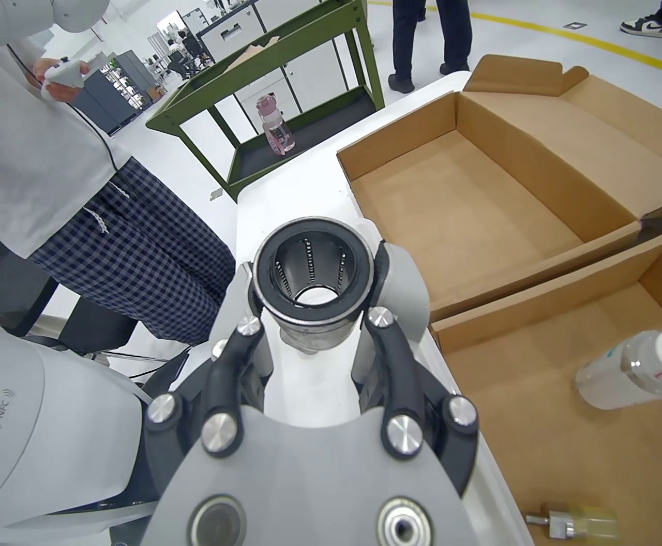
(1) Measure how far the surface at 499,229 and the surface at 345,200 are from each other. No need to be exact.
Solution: ~24 cm.
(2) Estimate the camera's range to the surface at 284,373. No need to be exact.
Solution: ~32 cm.
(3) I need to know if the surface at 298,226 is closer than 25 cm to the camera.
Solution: Yes.
